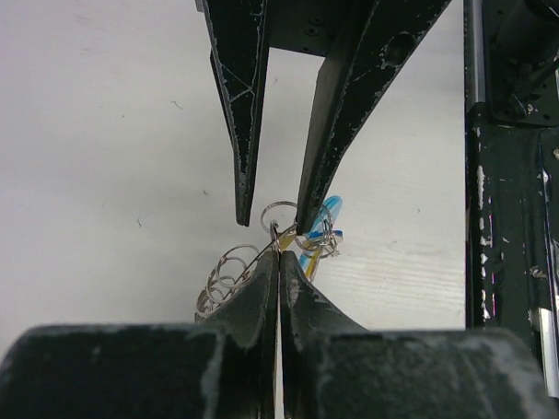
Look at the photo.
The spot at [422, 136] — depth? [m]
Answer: Its depth is about 0.368 meters.
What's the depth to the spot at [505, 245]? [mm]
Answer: I'd say 323 millimeters.
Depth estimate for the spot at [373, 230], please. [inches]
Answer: Around 13.1 inches.
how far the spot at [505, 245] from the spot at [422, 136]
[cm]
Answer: roughly 13.1 centimeters
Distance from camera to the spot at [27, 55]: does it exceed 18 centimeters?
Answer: Yes.
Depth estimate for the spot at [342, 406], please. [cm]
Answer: 2.9 centimeters, roughly.
